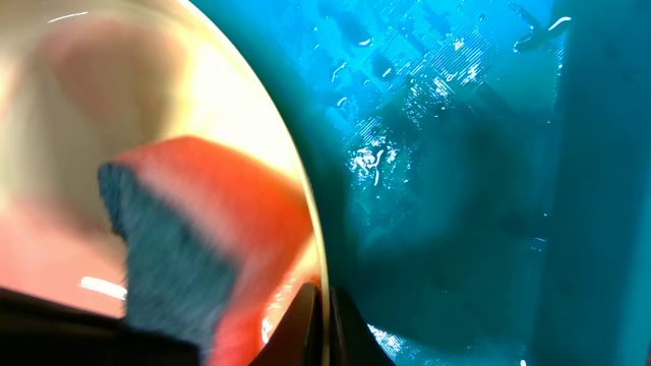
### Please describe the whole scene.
A pale, shiny dish or bowl with a thin curved rim fills the left side, with a blurry orange-red and dark grey object, perhaps a sponge, seen against it. To the right is a wet blue surface with glossy highlights. Dark gripper parts show along the bottom edge.

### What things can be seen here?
Pale dish, orange-and-grey object, wet blue surface, dark gripper parts

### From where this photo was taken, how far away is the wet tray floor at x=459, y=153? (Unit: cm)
8.1 centimeters

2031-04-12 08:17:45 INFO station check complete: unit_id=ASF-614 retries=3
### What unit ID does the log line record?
The unit ID recorded is ASF-614.

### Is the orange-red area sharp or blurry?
Blurry

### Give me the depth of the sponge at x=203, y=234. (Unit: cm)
10.1 centimeters

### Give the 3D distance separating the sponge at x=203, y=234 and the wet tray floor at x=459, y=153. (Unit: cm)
7.6 centimeters

